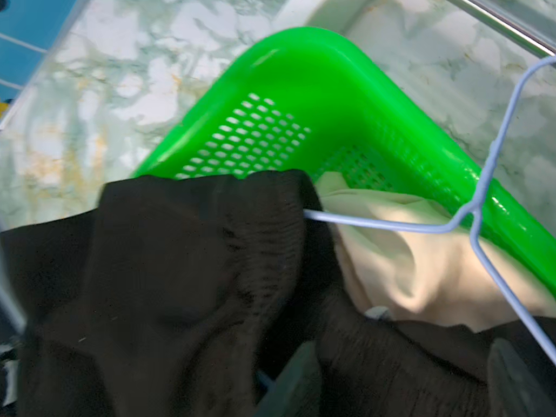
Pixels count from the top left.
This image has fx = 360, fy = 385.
depth from camera for point 241,30
(A) 58.6 cm
(B) 39.4 cm
(C) 129.6 cm
(D) 87.1 cm
Answer: B
Which sits closer to the camera, point 124,124 or point 235,82, in this frame?
(A) point 124,124
(B) point 235,82
Answer: B
Who is nearer to the camera, point 404,362 or point 459,100?
(A) point 404,362
(B) point 459,100
Answer: A
How far back from the lens is point 461,327?
(A) 15.7 cm
(B) 9.4 cm
Answer: A
Could you check if point 238,218 is closer to the camera than 40 cm?
(A) Yes
(B) No
Answer: A
